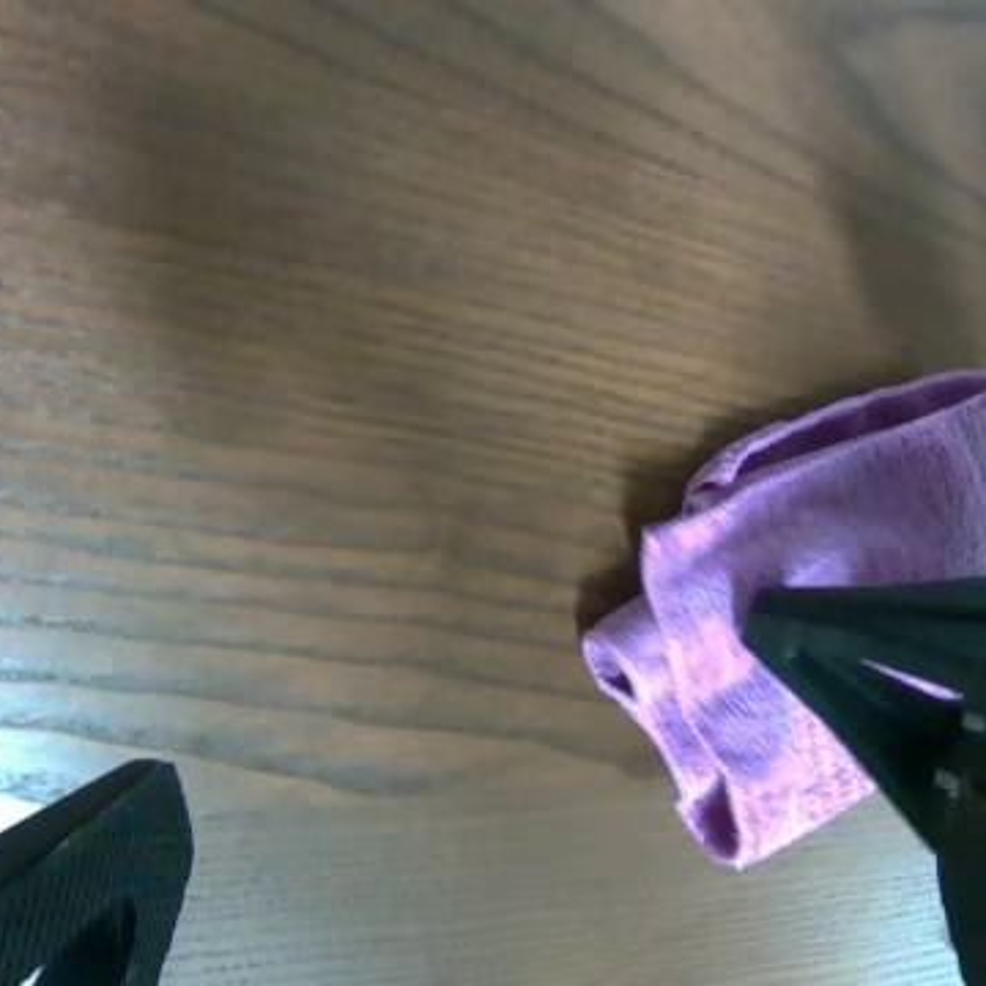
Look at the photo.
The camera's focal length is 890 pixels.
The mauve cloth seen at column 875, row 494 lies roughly 0.208 m from the fingertips.
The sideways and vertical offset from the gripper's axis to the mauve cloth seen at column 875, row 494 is 0.098 m to the right and 0.049 m down.
